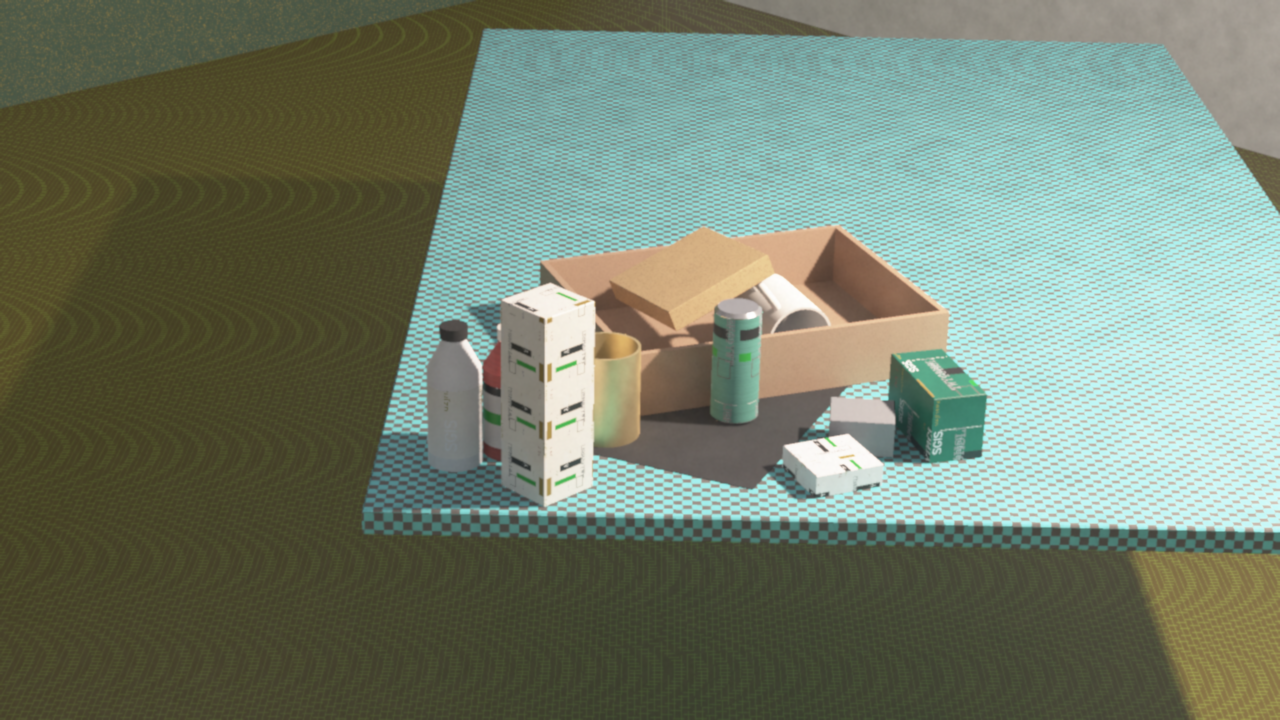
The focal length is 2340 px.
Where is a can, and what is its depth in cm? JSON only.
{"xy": [736, 361], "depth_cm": 256.1}
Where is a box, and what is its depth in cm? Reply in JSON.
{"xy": [691, 277], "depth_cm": 270.5}
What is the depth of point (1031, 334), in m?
2.85
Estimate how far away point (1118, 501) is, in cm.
245.0
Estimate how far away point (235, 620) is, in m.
3.49
